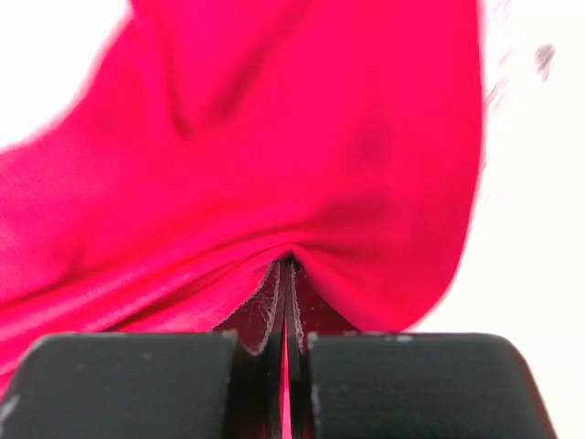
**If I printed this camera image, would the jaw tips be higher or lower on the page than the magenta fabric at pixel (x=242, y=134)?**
lower

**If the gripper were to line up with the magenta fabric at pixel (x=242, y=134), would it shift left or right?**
left

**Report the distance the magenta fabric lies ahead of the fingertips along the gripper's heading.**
30 mm

